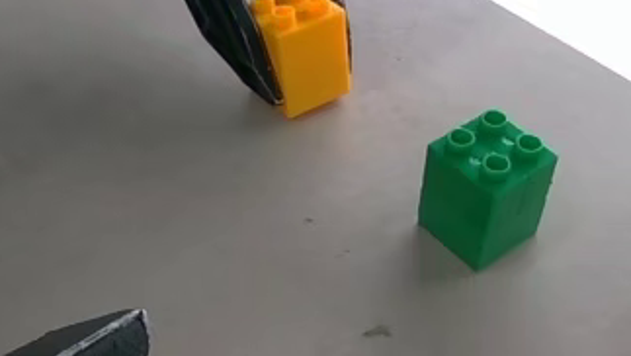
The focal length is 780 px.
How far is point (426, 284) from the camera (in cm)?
25.6
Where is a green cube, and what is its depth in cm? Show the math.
Location: (487, 173)
Endpoints: (439, 241), (526, 133)
Size in the image = sqrt((526 - 439)^2 + (241 - 133)^2) = 139 px
Actual size ≈ 4.6 cm
Distance = focal length * actual size / size in the image = 780 * 4.6 / 139 = 25.8 cm
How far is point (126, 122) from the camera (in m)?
0.31
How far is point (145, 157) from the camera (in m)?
0.30
